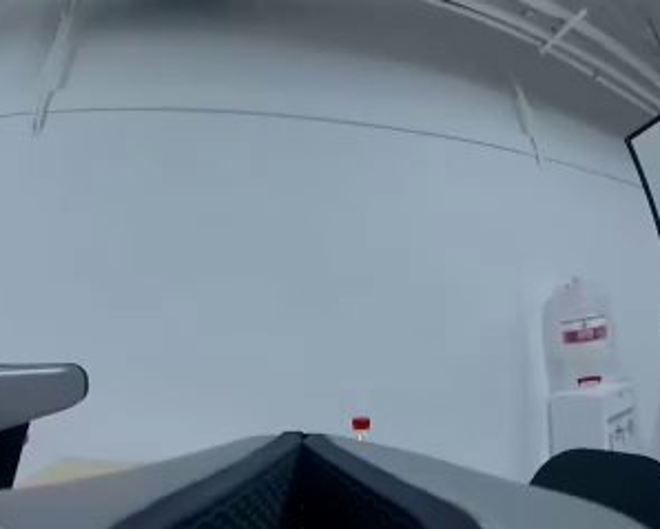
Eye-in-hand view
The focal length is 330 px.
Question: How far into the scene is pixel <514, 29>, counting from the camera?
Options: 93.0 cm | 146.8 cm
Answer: 146.8 cm

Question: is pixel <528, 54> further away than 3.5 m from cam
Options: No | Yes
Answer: No

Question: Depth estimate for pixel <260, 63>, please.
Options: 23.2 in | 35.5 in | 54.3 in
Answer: 54.3 in

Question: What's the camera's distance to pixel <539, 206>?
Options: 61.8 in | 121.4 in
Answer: 61.8 in

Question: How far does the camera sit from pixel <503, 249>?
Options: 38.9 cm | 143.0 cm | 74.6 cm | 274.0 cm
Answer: 143.0 cm

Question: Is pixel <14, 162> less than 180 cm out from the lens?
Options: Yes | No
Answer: Yes

